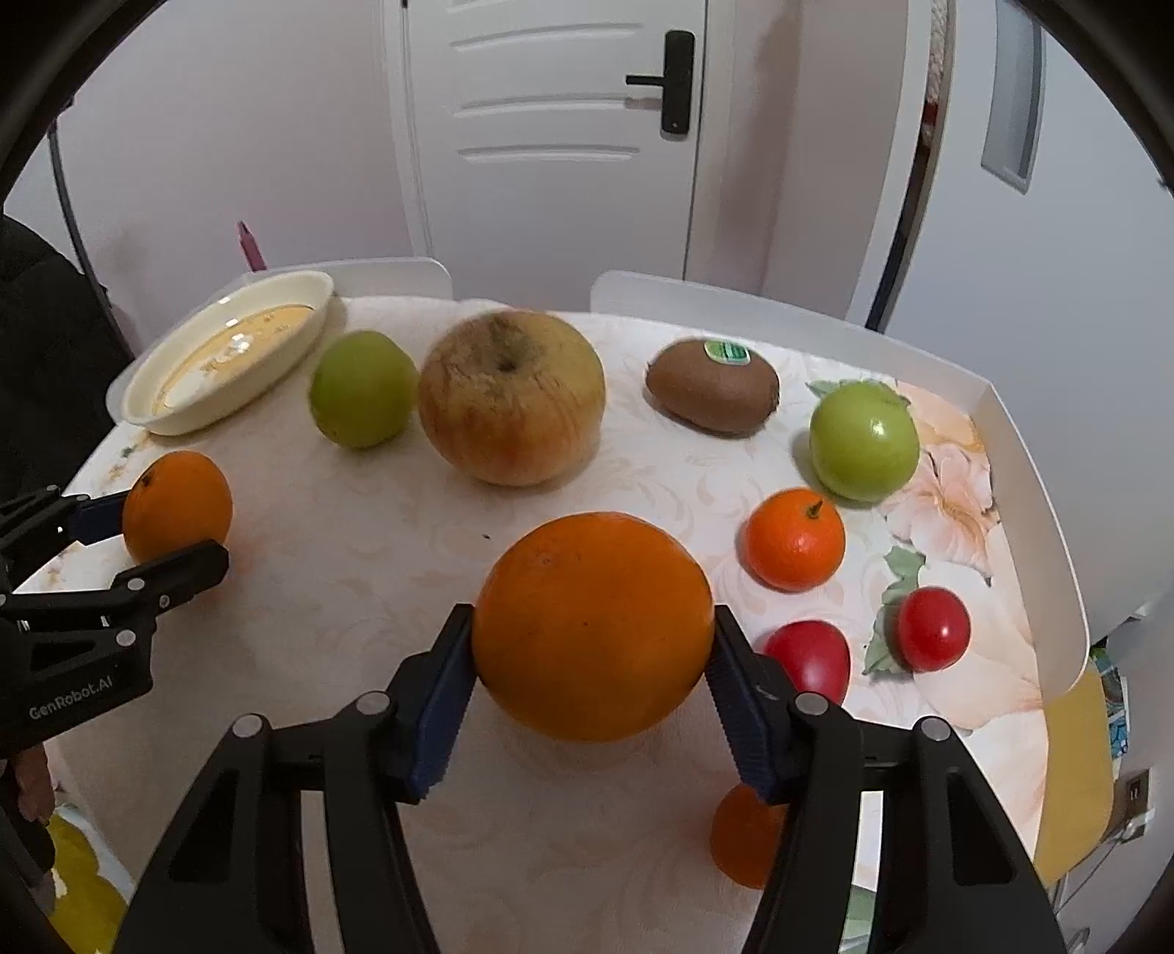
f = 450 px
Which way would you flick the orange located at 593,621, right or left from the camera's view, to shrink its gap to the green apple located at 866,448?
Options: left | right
right
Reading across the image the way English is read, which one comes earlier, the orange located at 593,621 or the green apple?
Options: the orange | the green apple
the orange
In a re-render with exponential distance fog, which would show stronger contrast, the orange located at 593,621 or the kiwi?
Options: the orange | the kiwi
the orange
